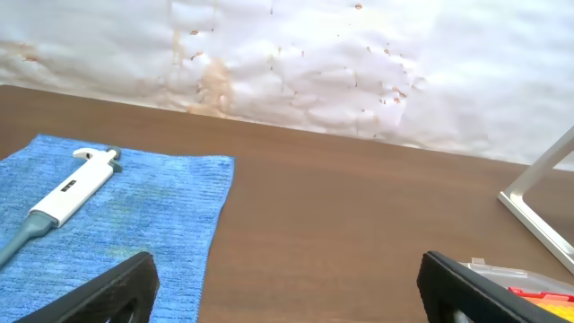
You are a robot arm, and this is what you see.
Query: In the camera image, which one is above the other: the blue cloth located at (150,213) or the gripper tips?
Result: the blue cloth located at (150,213)
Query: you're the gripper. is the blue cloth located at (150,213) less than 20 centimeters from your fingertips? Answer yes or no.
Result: no
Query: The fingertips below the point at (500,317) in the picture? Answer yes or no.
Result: no
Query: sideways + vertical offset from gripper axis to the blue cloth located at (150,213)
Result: left by 16.6 centimeters and down by 13.1 centimeters
